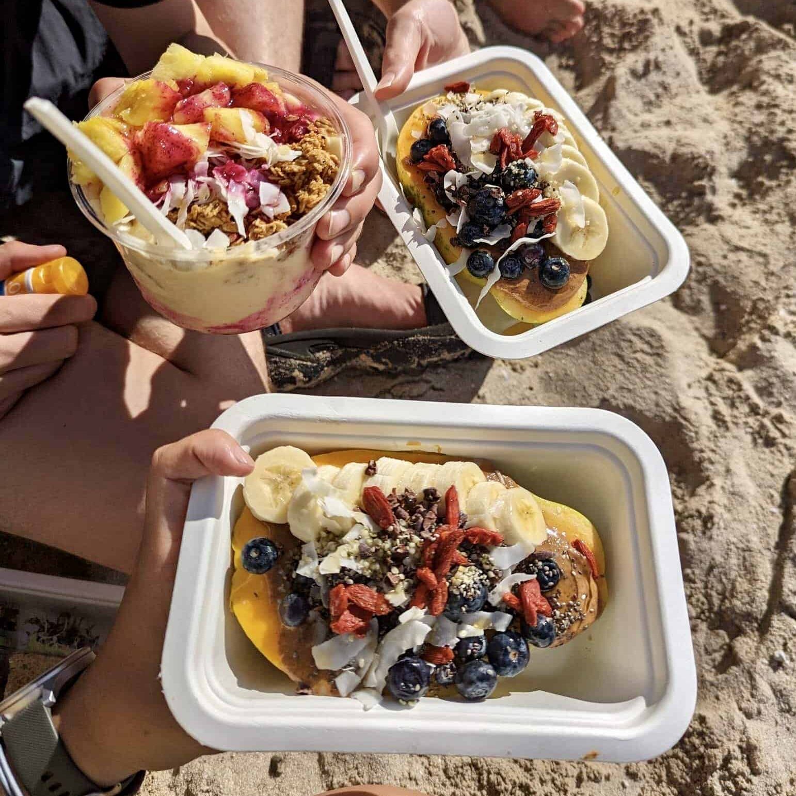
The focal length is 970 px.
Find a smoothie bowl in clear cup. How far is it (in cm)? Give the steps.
Location: (219, 186)
Edges: (197, 57), (243, 331)
Span in the image = √((243 - 197)² + (331 - 57)²) = 278 px
True span ≈ 11.9 cm
Distance from the camera = focal length · true span / span in the image = 970 · 11.9 / 278 = 41.5 cm
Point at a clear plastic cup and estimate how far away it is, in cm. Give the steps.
Location: (233, 269)
Edges: (157, 309), (350, 149)
Span in the image = √((350 - 157)² + (309 - 149)²) = 251 px
True span ≈ 11.2 cm
Distance from the camera = focal length · true span / span in the image = 970 · 11.2 / 251 = 43.3 cm
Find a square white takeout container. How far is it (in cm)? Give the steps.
Location: (556, 685)
Edges: (173, 606), (679, 590)
Span in the image = √((679 - 173)² + (606 - 590)²) = 506 px
True span ≈ 22.8 cm
Distance from the camera = focal length · true span / span in the image = 970 · 22.8 / 506 = 43.7 cm
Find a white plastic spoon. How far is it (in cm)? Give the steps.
Location: (107, 172)
Edges: (31, 98), (189, 248)
Span in the image = √((189 - 31)² + (248 - 98)²) = 218 px
True span ≈ 8.1 cm
Distance from the camera = focal length · true span / span in the image = 970 · 8.1 / 218 = 36.0 cm
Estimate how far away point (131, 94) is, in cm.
41.6
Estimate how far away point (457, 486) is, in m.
0.445
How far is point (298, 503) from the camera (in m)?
0.436
